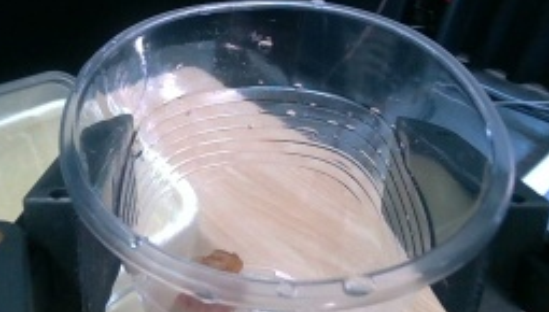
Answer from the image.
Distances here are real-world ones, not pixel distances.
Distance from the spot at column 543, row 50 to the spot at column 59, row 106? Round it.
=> Best guess: 2.06 metres.
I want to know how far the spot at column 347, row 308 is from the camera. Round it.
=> It's about 0.06 metres away.
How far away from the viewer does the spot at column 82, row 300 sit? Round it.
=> Somewhere near 0.08 metres.
